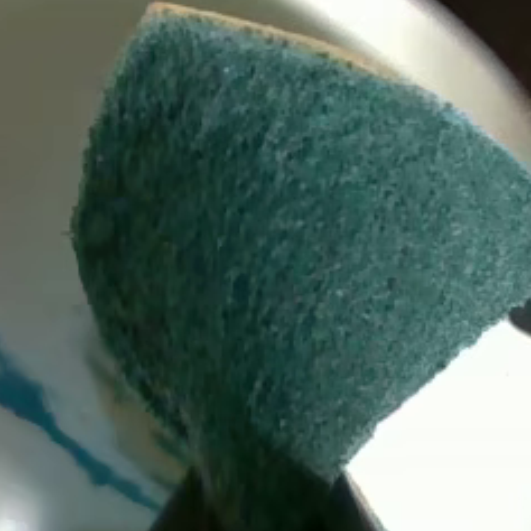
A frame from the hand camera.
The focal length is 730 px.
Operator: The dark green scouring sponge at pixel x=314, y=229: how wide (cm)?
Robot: 5.0cm
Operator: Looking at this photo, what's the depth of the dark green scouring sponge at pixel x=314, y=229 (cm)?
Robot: 8.5cm
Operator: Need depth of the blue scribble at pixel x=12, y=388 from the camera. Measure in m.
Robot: 0.113m
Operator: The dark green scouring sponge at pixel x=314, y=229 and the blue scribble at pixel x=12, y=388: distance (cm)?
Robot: 5.8cm
